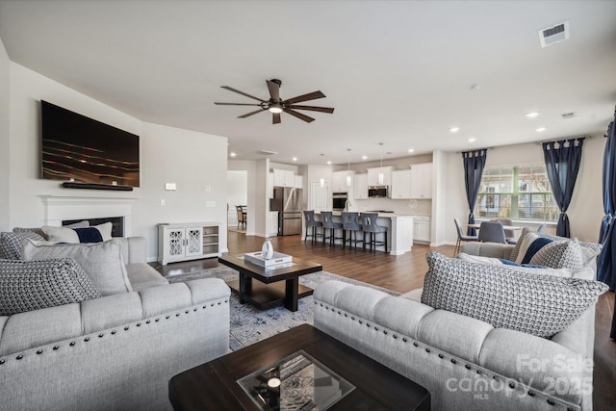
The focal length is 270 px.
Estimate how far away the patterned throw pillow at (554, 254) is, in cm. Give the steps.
Opposite edges: (530, 260), (583, 265)
True size ≈ 30.5 cm
Size in the image = sqrt((583 - 530)^2 + (265 - 260)^2) = 53 px
Distance = focal length * true size / size in the image = 270 * 30.5 / 53 = 155.4 cm
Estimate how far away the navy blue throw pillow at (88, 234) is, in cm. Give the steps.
Opposite edges: (73, 228), (103, 241)
True size ≈ 30.6 cm
Size in the image = sqrt((103 - 73)^2 + (241 - 228)^2) = 33 px
Distance = focal length * true size / size in the image = 270 * 30.6 / 33 = 250.4 cm
